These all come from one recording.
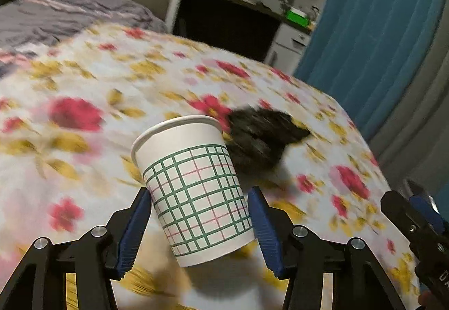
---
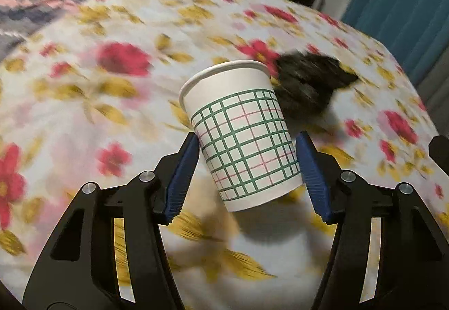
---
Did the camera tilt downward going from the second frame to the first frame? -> no
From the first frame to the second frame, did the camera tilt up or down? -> down
